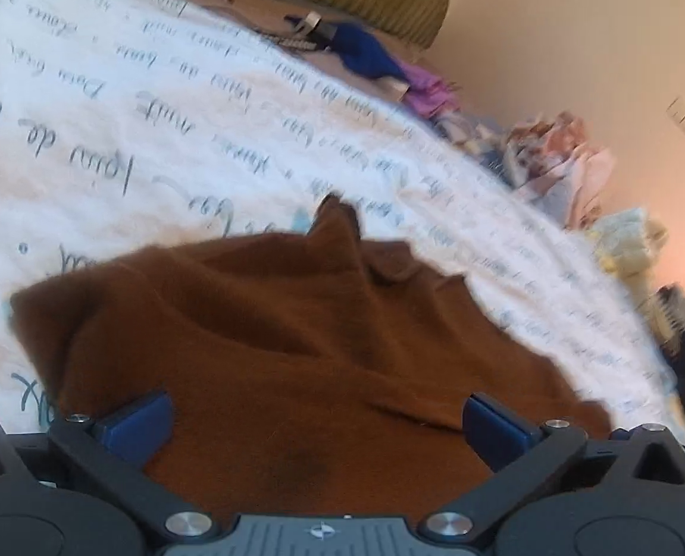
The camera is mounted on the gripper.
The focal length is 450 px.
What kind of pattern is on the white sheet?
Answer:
Handwriting-style printed words
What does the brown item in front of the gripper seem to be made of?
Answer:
It seems to be made of a soft fabric.
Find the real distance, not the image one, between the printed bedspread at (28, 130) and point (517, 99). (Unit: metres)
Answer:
2.141 m
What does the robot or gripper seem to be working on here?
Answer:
Handling or folding a garment
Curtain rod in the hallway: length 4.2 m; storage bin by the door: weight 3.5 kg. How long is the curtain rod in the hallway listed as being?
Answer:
4.2 m
